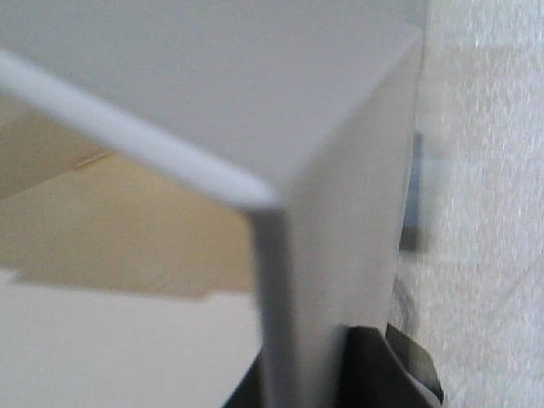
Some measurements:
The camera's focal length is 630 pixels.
Please tell me the depth of the surface at column 280, row 77 as seen from the camera. (in inches)
=> about 4.0 in
What is the distance between the camera and the surface at column 98, row 9? (in inches)
=> about 4.4 in
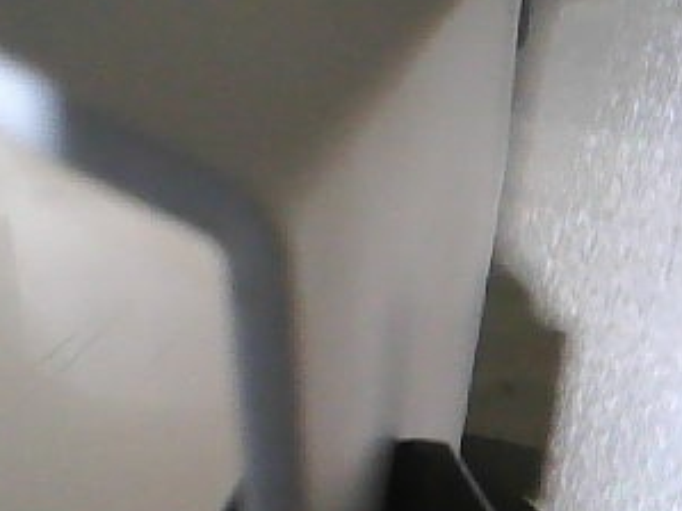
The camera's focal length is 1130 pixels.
Please tell me the depth of the surface at column 541, row 441 as seen from the camera. (in inches)
=> about 30.0 in
What is the distance between the camera and the surface at column 329, row 416? (in inches)
=> about 3.6 in
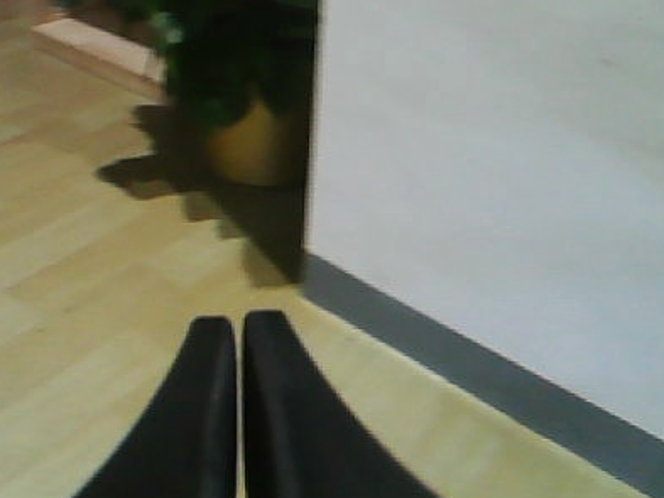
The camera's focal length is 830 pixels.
Please tell me the depth of the surface at column 499, row 174 as seen from the camera. (in inches)
=> about 48.5 in
What is the distance between the camera and the surface at column 217, row 250? (in inches)
=> about 67.7 in
